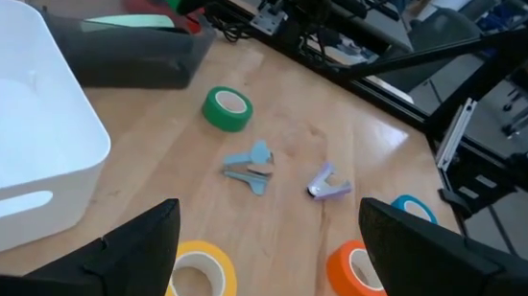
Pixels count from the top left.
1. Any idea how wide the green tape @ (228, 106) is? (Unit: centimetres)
5.7
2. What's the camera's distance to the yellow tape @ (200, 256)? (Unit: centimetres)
24.0
